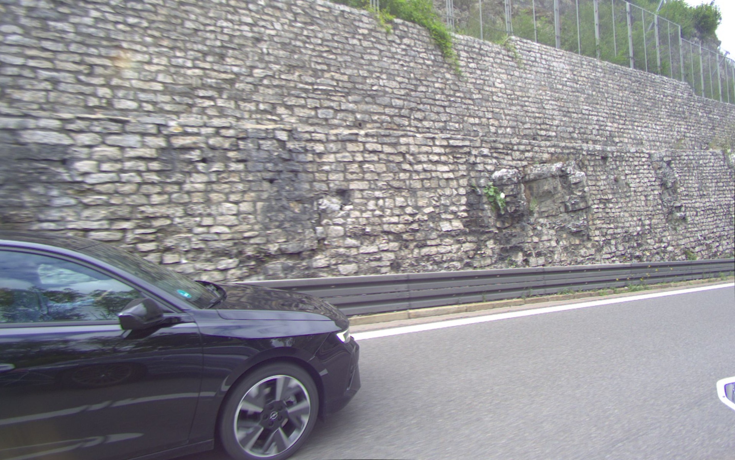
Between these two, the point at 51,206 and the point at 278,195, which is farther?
the point at 278,195

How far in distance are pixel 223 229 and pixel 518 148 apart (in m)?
8.04

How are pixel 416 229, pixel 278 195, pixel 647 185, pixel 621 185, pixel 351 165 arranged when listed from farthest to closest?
pixel 647 185
pixel 621 185
pixel 416 229
pixel 351 165
pixel 278 195

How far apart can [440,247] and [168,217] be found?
5261 millimetres

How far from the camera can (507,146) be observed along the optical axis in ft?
32.8

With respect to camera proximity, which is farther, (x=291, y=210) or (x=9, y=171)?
(x=291, y=210)

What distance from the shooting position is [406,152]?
8.32m

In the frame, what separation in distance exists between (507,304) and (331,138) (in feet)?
15.7

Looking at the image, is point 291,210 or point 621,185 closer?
point 291,210

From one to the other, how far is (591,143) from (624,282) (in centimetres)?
447

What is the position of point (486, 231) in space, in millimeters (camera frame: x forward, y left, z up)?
(9100, -2807, 33)

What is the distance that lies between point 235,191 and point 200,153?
774 millimetres

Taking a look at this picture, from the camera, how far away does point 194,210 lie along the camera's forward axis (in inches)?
230

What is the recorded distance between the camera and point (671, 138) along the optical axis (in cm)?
1781

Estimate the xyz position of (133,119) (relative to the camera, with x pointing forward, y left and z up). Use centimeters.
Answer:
(571, 358, 165)

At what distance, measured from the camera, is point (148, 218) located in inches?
218

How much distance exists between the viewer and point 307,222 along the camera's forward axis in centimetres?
674

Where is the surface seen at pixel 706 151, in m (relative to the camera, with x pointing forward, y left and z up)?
(17.76, -15.86, 3.67)

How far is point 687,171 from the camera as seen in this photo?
16.0 metres

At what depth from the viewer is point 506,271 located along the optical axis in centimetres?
851

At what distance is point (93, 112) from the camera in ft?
19.8

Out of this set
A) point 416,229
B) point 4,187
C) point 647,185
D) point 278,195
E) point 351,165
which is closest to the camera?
point 4,187

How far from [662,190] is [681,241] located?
6.52 feet
